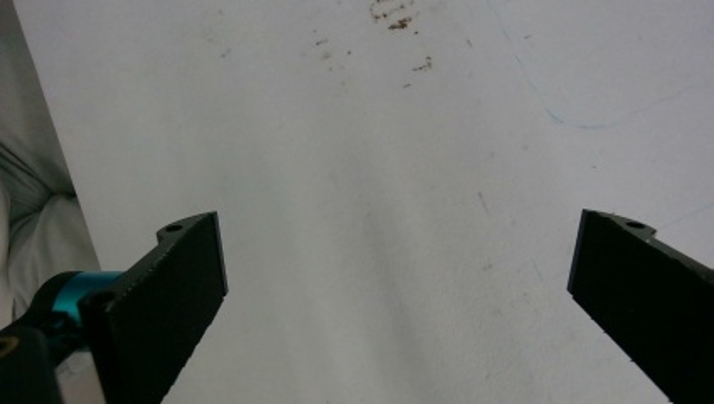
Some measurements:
Input: Let me check the distance from the spot at pixel (315, 281) to the spot at pixel (149, 152). I need it in meters.
Output: 0.137 meters.
Input: depth of the spot at pixel (182, 231)
I need it in meters.
Output: 0.083 meters.
Input: What is the depth value of the spot at pixel (622, 123) (meters)?
Output: 0.235 meters.
Input: If I'm looking through this camera, how far away is the spot at pixel (149, 152) (meters)?
Output: 0.237 meters.
Input: How much is the distance from the spot at pixel (596, 116) to the spot at pixel (448, 382) (meters)?
Output: 0.193 meters.
Input: Guess how far the spot at pixel (596, 116) is from the lens. I need it in meters.
Output: 0.236 meters.
Input: How distant is the spot at pixel (622, 123) from the spot at pixel (182, 231) (meters)?
Output: 0.267 meters.
